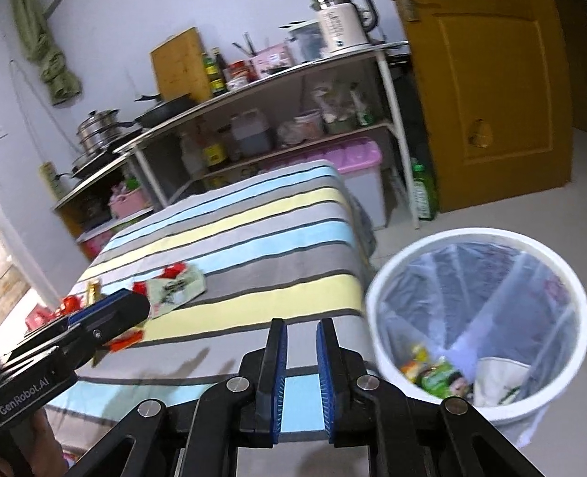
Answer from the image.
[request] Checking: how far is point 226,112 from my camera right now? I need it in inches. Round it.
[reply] I'd estimate 50 inches.
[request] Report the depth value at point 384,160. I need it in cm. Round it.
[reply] It's roughly 135 centimeters from the lens.
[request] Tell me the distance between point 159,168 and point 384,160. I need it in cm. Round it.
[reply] Around 107 centimeters, point to point.
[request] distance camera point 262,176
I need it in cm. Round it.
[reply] The camera is 58 centimeters from point 262,176.
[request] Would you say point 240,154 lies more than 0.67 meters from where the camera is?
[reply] yes
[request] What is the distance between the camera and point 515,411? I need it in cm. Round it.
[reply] The depth is 13 centimeters.
